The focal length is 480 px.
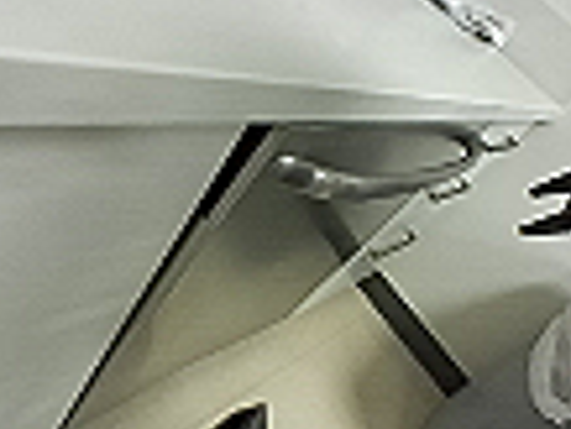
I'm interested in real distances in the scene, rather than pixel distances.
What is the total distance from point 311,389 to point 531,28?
1.143 m

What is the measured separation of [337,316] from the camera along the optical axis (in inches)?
61.17

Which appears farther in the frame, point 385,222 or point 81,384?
point 385,222

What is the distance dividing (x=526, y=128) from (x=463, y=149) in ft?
1.556

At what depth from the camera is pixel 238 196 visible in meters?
0.468

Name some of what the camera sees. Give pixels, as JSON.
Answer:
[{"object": "dishwasher", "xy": [275, 269]}]

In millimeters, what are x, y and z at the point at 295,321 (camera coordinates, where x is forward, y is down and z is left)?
(1441, 327, -34)

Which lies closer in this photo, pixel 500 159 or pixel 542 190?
pixel 542 190

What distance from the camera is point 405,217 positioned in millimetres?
1162

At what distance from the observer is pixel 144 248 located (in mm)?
474

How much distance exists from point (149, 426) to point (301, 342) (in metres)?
0.507

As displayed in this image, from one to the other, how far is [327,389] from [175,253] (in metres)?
0.956

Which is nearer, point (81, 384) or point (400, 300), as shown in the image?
point (81, 384)

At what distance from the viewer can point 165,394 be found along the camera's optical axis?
1.079 metres

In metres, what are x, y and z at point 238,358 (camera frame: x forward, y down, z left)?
(1.247, 0.375, 0.120)

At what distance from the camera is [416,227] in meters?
1.401

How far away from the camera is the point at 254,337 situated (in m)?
1.318

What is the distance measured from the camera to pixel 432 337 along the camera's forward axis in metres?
1.547
